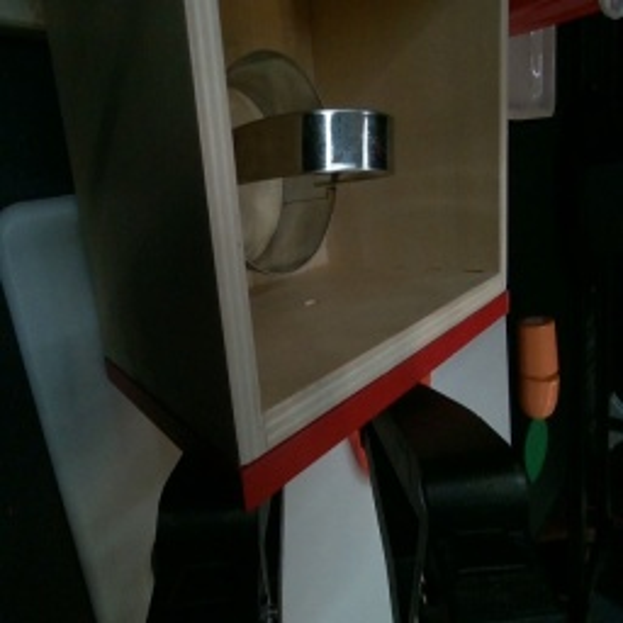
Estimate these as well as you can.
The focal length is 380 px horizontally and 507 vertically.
The toy carrot near <536, 380> or the spot at <159, 534>: which one is nearer the camera? -> The spot at <159, 534>.
Tell me if the spot at <27, 171> is farther away than the spot at <526, 507>. -> Yes.
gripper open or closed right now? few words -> Open, fingers apart
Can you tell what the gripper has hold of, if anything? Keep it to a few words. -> Nothing clearly held
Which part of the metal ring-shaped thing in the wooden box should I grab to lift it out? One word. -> Handle
Looking at this photo, what's the depth of the metal cutter near <341, 142> (cm)? -> 11.4 cm.
